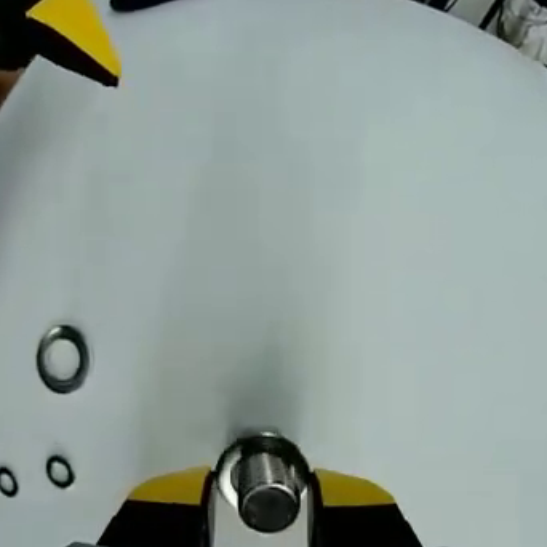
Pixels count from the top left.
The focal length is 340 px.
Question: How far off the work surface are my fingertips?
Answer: 2.6 centimeters.

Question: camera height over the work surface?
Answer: 16.0 centimeters.

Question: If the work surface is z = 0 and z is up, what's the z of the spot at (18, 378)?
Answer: 0.0 centimeters.

